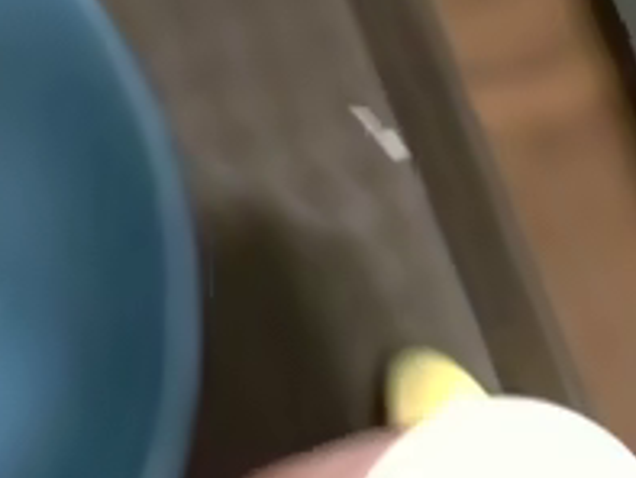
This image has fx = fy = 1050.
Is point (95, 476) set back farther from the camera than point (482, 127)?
no
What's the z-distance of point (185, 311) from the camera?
19.5 cm
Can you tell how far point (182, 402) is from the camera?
19.1 cm
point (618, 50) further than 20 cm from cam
yes
